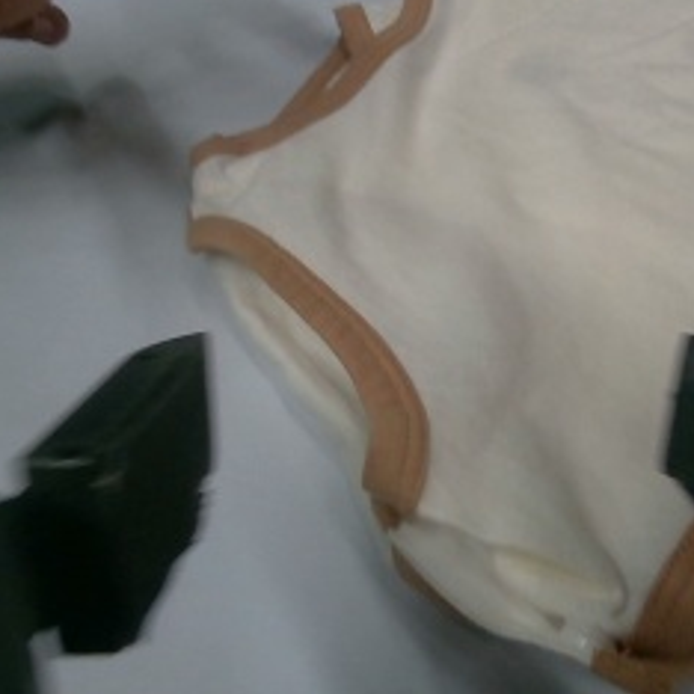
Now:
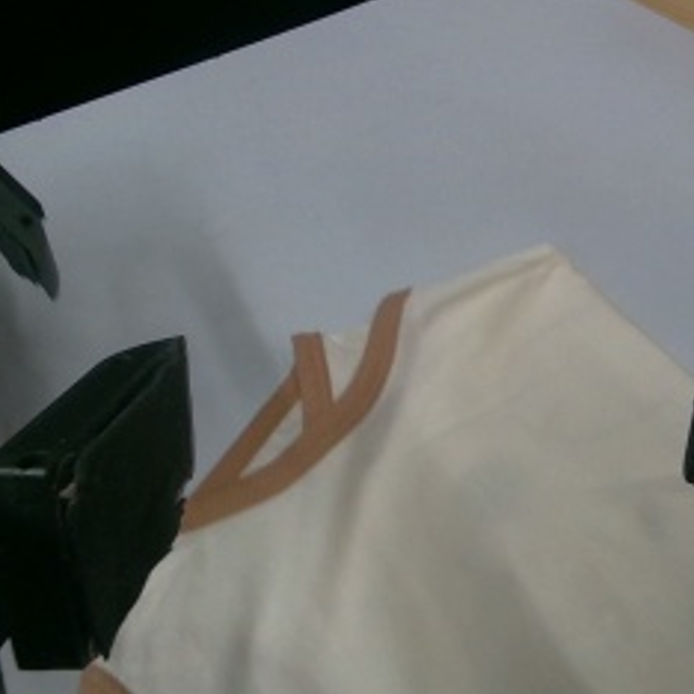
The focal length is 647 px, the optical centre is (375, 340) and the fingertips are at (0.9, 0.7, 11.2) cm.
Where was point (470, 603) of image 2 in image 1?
[536, 129]
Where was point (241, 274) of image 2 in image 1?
out of view
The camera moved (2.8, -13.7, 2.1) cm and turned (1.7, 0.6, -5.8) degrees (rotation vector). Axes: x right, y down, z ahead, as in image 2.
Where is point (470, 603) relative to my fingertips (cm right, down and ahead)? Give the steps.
Same point in image 1: (536, 129)
Lens distortion: small
Corrected for the turn = (536, 129) rotated by (-1.7, -0.6, 5.8) degrees = (547, 167)
Shift in y = 167 - 603 = -436 px
Pixels from centre = 167 - 340 = -173 px
Depth = (focal length · move down - pixels from centre · move ahead) / shift = (647 · (-13.7) - (-173) · 2.1) / (-436) = (-8863.9 - (-363.3)) / (-436) = -8500.6 / (-436) = 19.5 cm
Right of the camera = (x - centre x) · depth / focal length = (470 - 375) · 19.5 / 647 = 2.9 cm
Down from the camera = (y - centre y) · depth / focal length = (603 - 340) · 19.5 / 647 = 7.9 cm
Offset = (right, down, depth) - fingertips = (2.9, 7.9, 19.5) - (0.9, 0.7, 11.2) = (2.0, 7.2, 8.3) cm
Is that point where the fingertips would close? no
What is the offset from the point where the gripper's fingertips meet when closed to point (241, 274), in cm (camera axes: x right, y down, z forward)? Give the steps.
Same point in image 1: out of view, so can't triangulate
Estimated depth ≈ 30.2 cm
Right of the camera = (x - centre x) · depth / focal length = (241 - 375) · 30.2 / 647 = -6.3 cm
Down from the camera = (y - centre y) · depth / focal length = (274 - 340) · 30.2 / 647 = -3.1 cm
Offset = (right, down, depth) - fingertips = (-6.3, -3.1, 30.2) - (0.9, 0.7, 11.2) = (-7.2, -3.8, 19.0) cm
Is that point where the fingertips would close? no
